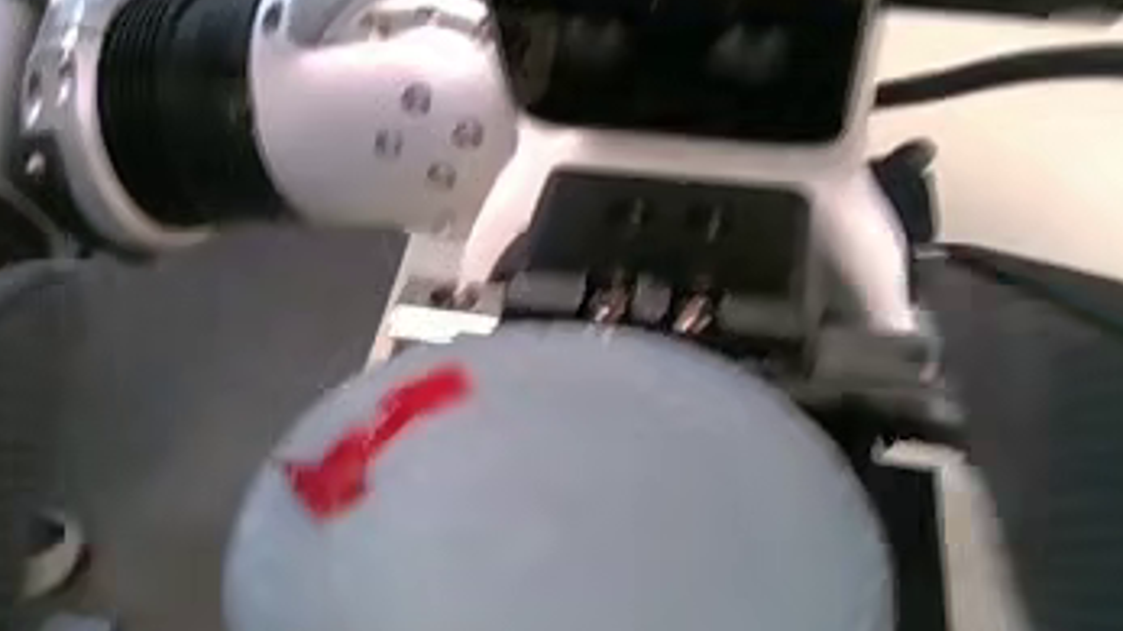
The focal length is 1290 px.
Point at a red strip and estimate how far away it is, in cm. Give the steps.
Position in the image: (331, 487)
Edges: (301, 496), (470, 383)
Span in pixels = √((470 − 301)² + (496 − 383)²) = 203 px
Real span ≈ 1.5 cm
Depth = focal length × real span / span in pixels = 1290 × 1.5 / 203 = 9.5 cm
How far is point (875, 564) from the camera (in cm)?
8.7
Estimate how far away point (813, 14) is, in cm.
14.0
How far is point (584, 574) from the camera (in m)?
0.081
